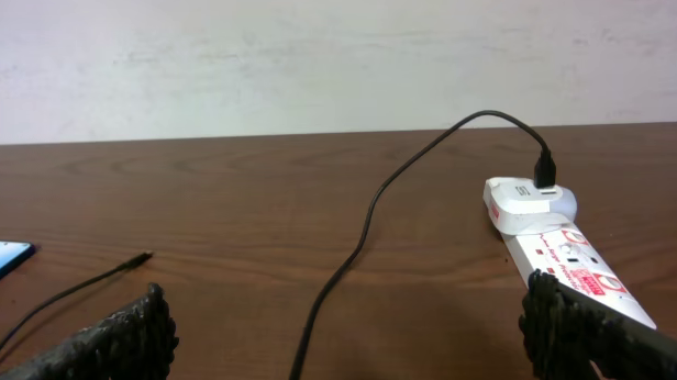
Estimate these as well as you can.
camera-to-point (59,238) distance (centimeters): 41.7
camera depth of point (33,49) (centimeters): 59.4
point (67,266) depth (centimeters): 37.3
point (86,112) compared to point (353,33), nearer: point (353,33)
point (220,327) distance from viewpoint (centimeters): 29.2
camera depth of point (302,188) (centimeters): 47.2
